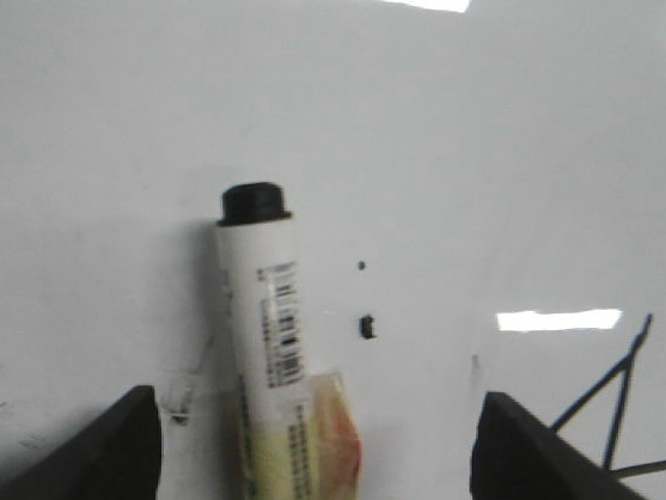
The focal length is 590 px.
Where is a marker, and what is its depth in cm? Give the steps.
Position in the image: (255, 230)
Endpoints: (236, 385), (306, 376)
Size in the image = √((306 − 236)² + (385 − 376)²) = 71 px
Actual size ≈ 1.5 cm
Distance from the camera = focal length × actual size / size in the image = 590 × 1.5 / 71 = 12.5 cm
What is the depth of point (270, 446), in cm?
12.7
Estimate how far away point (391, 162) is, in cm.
15.5
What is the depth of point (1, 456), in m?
0.133
